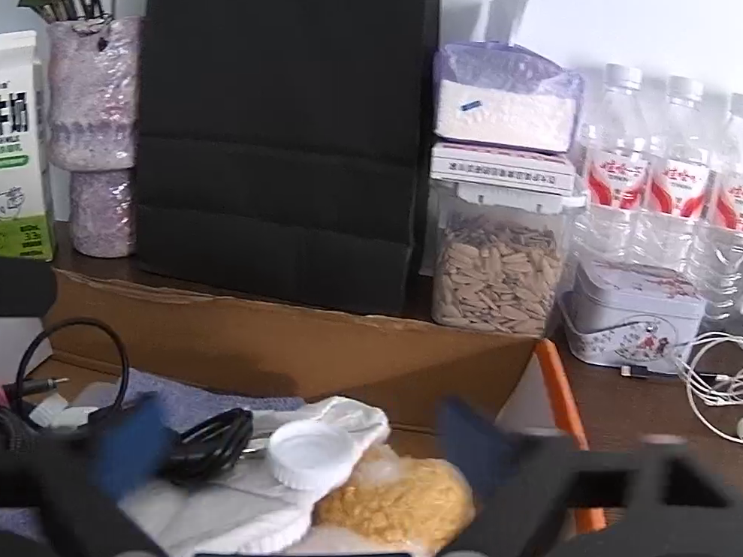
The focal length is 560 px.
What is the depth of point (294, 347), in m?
0.309
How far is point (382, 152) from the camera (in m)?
0.411
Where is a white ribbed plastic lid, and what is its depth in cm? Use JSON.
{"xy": [680, 86], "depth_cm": 38.8}
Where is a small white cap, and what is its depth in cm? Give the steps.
Location: (312, 456)
Opposite edges: (268, 449), (354, 462)
Span in the image = sqrt((354 - 268)^2 + (462 - 449)^2) = 87 px
Real span ≈ 3.0 cm
Depth = focal length * real span / span in the image = 560 * 3.0 / 87 = 19.3 cm
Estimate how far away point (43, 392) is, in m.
0.244
